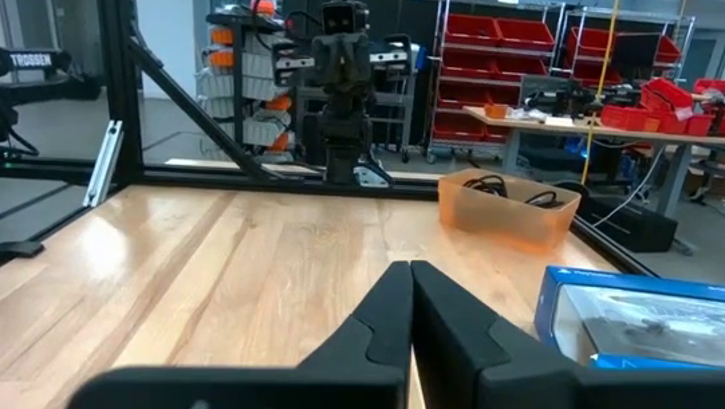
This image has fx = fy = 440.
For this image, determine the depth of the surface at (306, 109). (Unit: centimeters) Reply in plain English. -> Seen from the camera, the surface at (306, 109) lies at a depth of 372.8 centimeters.
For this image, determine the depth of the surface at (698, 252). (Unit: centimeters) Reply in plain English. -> Seen from the camera, the surface at (698, 252) lies at a depth of 271.9 centimeters.
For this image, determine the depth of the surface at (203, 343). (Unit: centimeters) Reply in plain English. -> Seen from the camera, the surface at (203, 343) lies at a depth of 36.2 centimeters.
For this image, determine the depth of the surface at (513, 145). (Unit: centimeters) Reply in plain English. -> Seen from the camera, the surface at (513, 145) lies at a depth of 288.8 centimeters.
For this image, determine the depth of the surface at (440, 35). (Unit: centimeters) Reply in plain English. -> Seen from the camera, the surface at (440, 35) lies at a depth of 398.2 centimeters.
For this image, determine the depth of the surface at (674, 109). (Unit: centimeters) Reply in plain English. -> Seen from the camera, the surface at (674, 109) lies at a depth of 244.7 centimeters.
